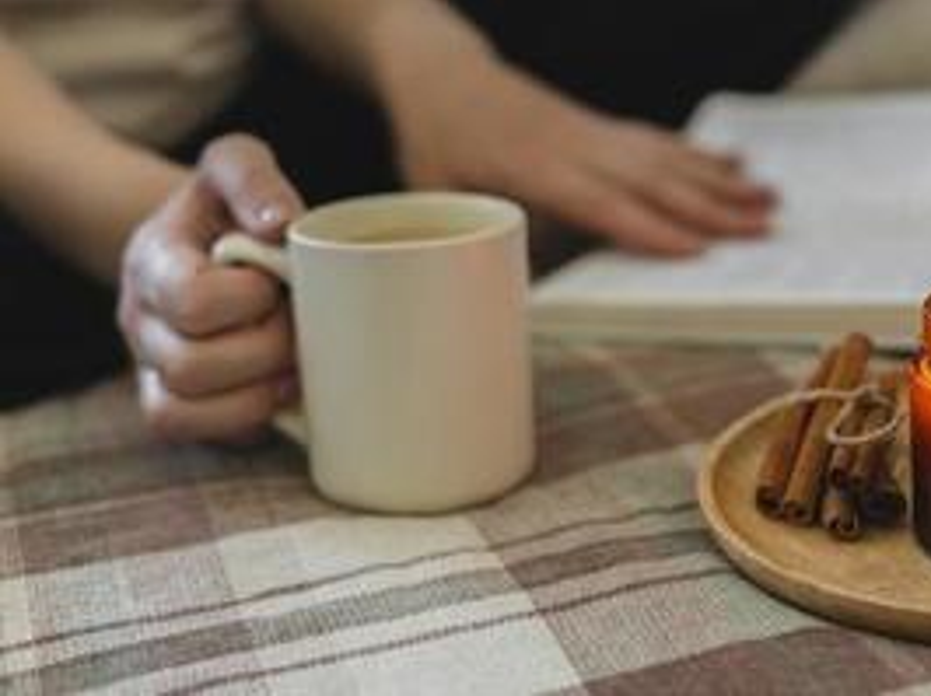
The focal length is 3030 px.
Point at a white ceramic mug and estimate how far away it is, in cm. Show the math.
Pixel: (407, 348)
Edges: (376, 197), (442, 508)
Span in pixels = √((442 - 376)² + (508 - 197)²) = 318 px
True span ≈ 10.9 cm
Depth = focal length · true span / span in pixels = 3030 · 10.9 / 318 = 103.9 cm
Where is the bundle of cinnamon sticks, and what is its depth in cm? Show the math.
Pixel: (834, 466)
Edges: (820, 522), (859, 334)
Span in pixels = √((859 - 820)² + (522 - 334)²) = 192 px
True span ≈ 6.5 cm
Depth = focal length · true span / span in pixels = 3030 · 6.5 / 192 = 102.6 cm
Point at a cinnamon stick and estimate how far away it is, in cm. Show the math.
Pixel: (817, 428)
Edges: (792, 522), (859, 334)
Span in pixels = √((859 - 792)² + (522 - 334)²) = 200 px
True span ≈ 6.8 cm
Depth = focal length · true span / span in pixels = 3030 · 6.8 / 200 = 103.0 cm
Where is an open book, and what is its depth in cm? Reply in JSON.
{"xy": [845, 218], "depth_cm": 140.4}
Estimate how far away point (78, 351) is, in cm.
122.2
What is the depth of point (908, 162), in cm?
145.9
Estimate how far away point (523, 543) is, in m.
1.03
